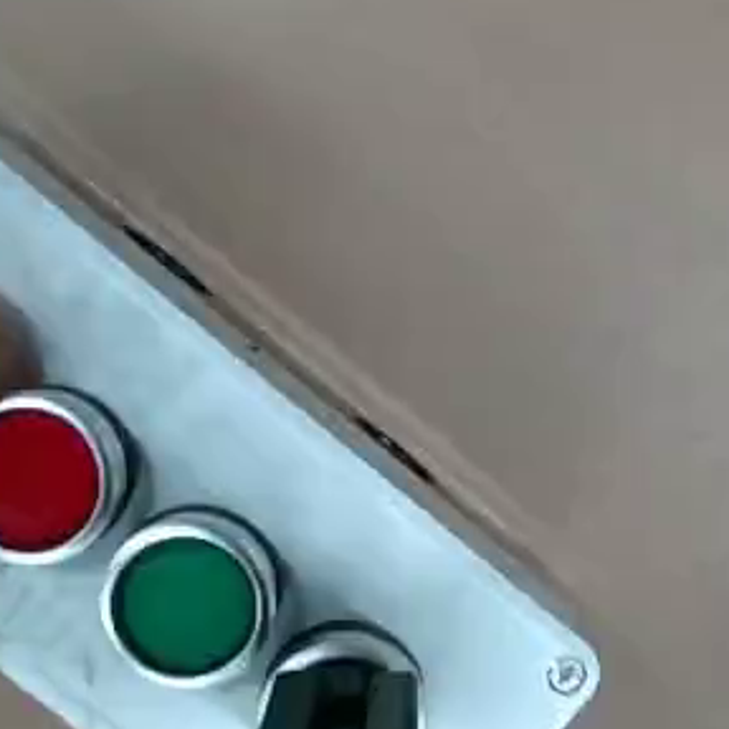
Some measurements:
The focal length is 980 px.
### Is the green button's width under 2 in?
Yep.

